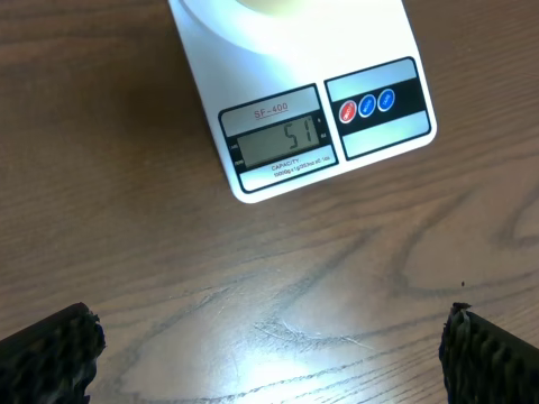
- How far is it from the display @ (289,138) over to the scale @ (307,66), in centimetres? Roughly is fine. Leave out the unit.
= 5
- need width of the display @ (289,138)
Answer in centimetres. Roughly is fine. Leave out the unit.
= 2
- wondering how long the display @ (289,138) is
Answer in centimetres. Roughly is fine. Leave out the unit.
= 5
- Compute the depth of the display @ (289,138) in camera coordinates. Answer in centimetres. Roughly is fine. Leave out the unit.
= 24
